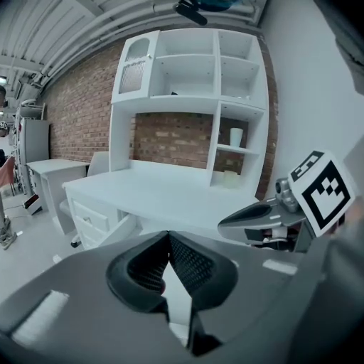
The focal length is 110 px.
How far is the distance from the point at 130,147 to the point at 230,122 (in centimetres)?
93.5

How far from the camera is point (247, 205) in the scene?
0.461 meters

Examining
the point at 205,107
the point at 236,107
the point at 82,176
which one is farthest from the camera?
the point at 82,176

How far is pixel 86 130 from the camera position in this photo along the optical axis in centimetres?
97.7

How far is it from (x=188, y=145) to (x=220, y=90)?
0.486m

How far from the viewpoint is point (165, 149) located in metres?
0.916

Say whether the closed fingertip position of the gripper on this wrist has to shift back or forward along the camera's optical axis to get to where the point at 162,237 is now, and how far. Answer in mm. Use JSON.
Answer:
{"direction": "back", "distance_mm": 18}

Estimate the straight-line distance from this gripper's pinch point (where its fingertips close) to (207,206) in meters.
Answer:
0.312

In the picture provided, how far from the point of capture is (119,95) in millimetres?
534

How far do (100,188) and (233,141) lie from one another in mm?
785

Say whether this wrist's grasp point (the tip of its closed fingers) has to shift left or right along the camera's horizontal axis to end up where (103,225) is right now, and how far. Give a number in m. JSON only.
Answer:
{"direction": "left", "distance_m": 0.317}

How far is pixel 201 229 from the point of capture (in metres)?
0.284

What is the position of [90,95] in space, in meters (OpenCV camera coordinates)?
(-1.153, -1.136, 0.847)

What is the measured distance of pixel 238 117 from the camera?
637 millimetres

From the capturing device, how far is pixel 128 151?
87.2 cm

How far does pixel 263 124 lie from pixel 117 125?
97.8 cm

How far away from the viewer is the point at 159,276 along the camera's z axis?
8.7 cm

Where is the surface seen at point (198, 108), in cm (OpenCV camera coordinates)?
(11.9, -50.5, 66.1)

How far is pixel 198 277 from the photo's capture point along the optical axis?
0.216ft

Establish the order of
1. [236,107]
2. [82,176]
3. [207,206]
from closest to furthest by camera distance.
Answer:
[207,206] → [236,107] → [82,176]

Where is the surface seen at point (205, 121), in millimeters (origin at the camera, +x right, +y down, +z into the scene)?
(197, -498, 809)

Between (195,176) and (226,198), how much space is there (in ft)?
1.245

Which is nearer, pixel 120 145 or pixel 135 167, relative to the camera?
pixel 120 145

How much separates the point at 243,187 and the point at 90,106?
73.28 inches

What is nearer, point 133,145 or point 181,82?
point 181,82

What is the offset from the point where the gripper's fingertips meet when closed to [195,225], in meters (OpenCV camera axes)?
(0.043, 0.067, 0.177)

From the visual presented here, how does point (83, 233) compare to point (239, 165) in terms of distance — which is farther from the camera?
point (239, 165)
